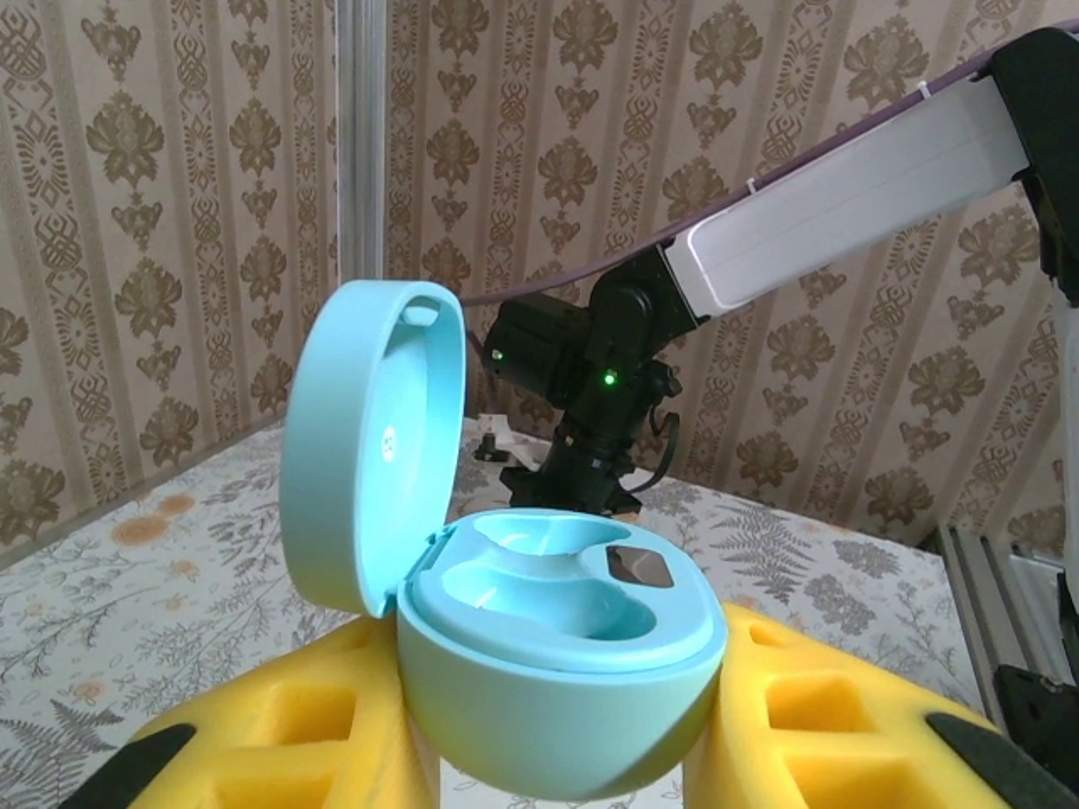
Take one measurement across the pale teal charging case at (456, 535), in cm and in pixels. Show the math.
Actual size: about 6.2 cm
Opposite edges: (299, 361), (667, 770)
Apparent size = sqrt((667 - 299)^2 + (770 - 361)^2) = 550 px
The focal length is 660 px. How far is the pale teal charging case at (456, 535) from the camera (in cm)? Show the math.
Depth = focal length * actual size / apparent size = 660 * 6.2 / 550 = 7.4 cm
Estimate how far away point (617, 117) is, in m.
0.671
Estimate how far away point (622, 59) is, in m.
0.651
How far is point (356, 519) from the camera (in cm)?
7.3
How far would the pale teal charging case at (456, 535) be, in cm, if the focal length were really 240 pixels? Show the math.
Depth = focal length * actual size / apparent size = 240 * 6.2 / 550 = 2.7 cm
